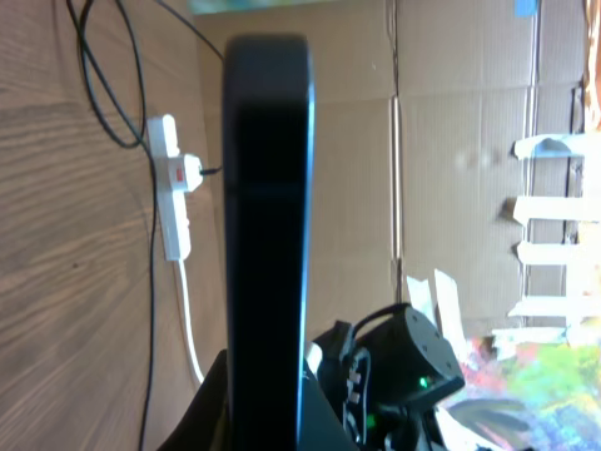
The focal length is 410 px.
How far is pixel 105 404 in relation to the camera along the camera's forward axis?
367mm

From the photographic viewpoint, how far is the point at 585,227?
3.379ft

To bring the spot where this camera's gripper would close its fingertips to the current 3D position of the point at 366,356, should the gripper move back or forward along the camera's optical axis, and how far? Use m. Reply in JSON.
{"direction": "forward", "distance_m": 0.152}

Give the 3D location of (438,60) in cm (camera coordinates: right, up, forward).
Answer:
(30.8, 36.9, 93.5)

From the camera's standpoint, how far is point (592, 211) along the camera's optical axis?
3.356 feet

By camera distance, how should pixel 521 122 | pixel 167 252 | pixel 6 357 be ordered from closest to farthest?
pixel 6 357 → pixel 167 252 → pixel 521 122

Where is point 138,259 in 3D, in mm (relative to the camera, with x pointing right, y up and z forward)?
(-193, -41, 471)

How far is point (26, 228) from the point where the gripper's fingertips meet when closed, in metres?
0.258

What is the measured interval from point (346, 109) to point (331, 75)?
83 mm

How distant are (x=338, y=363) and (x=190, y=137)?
652 millimetres

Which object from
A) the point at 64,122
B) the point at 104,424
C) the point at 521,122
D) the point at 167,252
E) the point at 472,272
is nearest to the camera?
the point at 64,122

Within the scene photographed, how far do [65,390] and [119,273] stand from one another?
138mm

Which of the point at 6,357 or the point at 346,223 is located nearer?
the point at 6,357

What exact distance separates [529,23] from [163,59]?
79.7 cm

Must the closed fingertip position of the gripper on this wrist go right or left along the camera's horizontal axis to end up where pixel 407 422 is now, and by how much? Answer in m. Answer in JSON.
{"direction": "right", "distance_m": 0.088}

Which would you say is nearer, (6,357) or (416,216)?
(6,357)

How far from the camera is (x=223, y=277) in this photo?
3.306 feet

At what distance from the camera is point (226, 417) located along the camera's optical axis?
0.208 feet

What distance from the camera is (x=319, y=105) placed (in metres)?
0.942

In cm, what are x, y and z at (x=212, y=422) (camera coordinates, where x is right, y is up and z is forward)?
(-1.4, -3.0, 6.1)

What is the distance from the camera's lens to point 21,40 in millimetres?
281

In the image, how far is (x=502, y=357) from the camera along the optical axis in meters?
1.091

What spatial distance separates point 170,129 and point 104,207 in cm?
20.1

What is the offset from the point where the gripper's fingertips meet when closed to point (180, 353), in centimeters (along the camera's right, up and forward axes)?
(-17.7, -16.5, 52.3)

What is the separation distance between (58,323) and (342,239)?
765 millimetres

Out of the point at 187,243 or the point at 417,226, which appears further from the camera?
the point at 417,226

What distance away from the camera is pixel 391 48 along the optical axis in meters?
0.924
